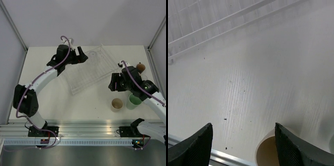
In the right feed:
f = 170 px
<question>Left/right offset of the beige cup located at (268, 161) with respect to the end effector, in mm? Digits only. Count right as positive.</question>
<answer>42</answer>
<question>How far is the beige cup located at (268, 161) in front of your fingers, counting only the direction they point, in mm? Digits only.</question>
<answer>30</answer>
